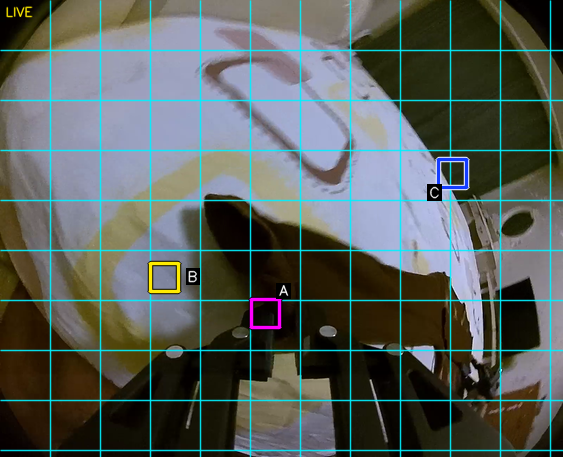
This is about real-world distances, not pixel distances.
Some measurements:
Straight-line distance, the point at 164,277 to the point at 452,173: 344.6cm.
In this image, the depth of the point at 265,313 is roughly 8.7cm.
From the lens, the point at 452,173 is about 229.5cm away.
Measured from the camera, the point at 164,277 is 10.2cm away.
